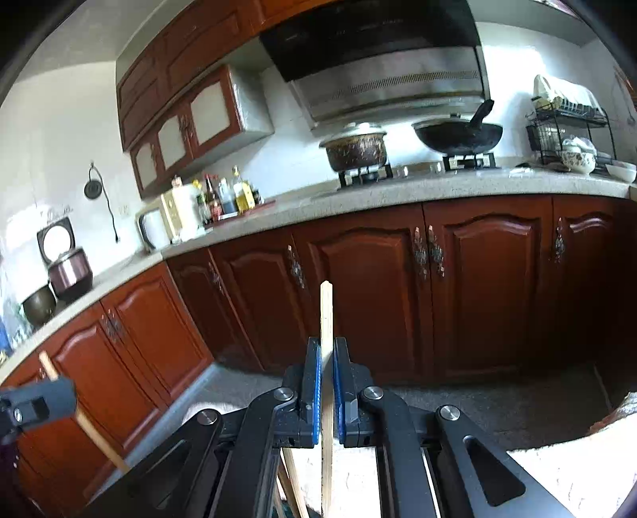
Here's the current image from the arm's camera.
Input: checking depth order, pixel column 181, row 342 or pixel column 364, row 258 nearer the camera?
Output: Pixel column 364, row 258.
Input: Give me the direct distance from pixel column 519, row 327 to pixel column 135, row 345. Give it in centimeters.
Output: roughly 155.0 cm
Input: Looking at this photo, what's the depth of pixel column 135, row 345? Give it in centimeters.
Output: It's 88.5 cm away.
Input: How far from the camera would you say pixel column 272, row 195 is? Give it in centimeters.
Output: The depth is 131.7 cm.
